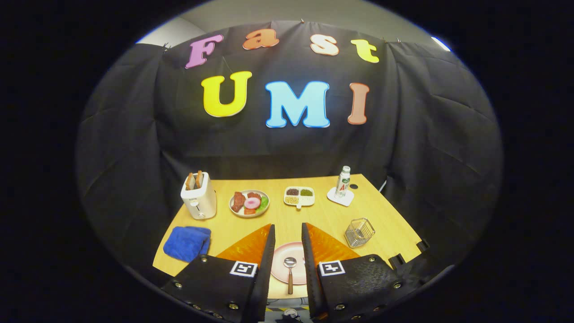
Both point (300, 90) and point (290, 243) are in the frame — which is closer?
point (290, 243)

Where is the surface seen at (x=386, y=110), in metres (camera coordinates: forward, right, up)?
(0.771, 0.654, 0.448)

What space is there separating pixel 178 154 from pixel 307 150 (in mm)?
835

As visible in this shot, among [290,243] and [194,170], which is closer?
[290,243]

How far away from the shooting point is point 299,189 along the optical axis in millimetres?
826

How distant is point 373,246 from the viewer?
43.3cm

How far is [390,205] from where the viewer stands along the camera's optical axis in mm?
679

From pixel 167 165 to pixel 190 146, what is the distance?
0.844ft

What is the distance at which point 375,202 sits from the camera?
717 millimetres

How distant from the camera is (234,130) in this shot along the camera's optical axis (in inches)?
29.65

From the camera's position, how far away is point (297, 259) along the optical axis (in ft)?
1.317

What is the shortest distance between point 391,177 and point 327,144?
63.0 cm

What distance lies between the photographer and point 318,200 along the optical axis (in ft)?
2.461

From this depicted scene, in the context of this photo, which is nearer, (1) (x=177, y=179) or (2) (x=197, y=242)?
(2) (x=197, y=242)

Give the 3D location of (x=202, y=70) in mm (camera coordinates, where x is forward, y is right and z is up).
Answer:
(529, -489, 626)

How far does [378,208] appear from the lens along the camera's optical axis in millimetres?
663

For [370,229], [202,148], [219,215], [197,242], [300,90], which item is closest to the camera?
[197,242]

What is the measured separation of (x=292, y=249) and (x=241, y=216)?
0.940 feet

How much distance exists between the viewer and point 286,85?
2.182 feet

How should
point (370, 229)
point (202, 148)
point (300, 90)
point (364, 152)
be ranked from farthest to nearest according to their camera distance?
point (364, 152) → point (202, 148) → point (300, 90) → point (370, 229)

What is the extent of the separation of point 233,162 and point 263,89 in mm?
513

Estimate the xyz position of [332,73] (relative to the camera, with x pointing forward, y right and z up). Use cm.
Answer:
(64.2, 23.9, 60.6)

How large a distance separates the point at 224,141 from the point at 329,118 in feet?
2.041
